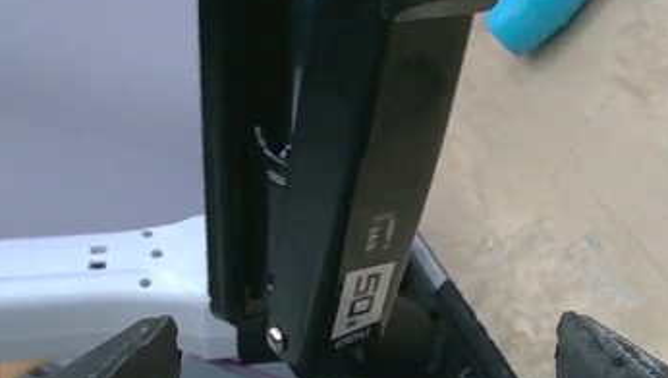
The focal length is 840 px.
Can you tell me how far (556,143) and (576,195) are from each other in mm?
45

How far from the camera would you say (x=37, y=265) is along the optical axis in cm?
41.9

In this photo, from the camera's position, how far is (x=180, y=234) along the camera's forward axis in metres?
0.441

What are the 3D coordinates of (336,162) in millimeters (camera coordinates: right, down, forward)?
(1, -5, 155)

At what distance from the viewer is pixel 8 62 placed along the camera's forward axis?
655mm

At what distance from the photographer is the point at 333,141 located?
0.154 meters

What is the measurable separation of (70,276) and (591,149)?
0.975 feet

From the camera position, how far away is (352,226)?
16.1 centimetres

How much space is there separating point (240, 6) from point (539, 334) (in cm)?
34.0

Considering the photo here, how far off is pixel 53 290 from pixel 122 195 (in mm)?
334

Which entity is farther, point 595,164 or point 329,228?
point 595,164

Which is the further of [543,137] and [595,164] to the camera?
[543,137]

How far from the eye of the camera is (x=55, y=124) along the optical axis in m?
0.689

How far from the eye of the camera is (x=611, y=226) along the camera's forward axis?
0.450 meters

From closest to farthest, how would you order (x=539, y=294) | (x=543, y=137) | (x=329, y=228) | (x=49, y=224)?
(x=329, y=228) < (x=539, y=294) < (x=543, y=137) < (x=49, y=224)

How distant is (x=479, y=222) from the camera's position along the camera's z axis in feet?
1.761

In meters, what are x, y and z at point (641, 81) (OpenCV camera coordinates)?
(0.178, -0.061, 0.479)

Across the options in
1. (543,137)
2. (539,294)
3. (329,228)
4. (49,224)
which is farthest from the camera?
(49,224)

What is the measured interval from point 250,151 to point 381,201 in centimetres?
3.3

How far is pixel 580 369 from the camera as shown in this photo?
0.440 ft

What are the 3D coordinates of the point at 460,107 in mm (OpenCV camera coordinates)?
(92, -59, 607)

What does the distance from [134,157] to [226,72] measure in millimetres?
570
